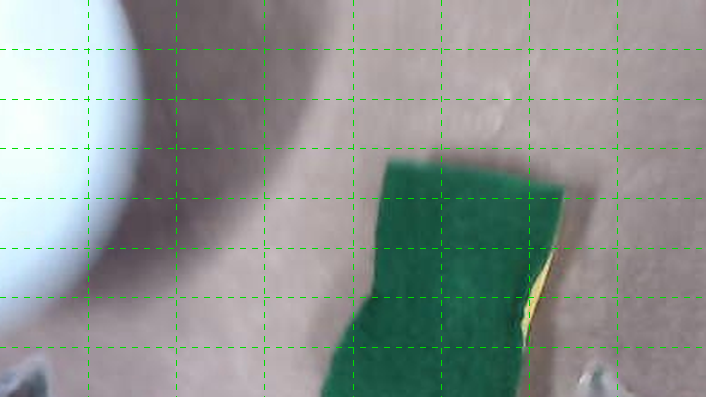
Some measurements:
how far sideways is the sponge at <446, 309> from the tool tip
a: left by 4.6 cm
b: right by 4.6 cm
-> b: right by 4.6 cm
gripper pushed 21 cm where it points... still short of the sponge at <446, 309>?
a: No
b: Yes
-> a: No
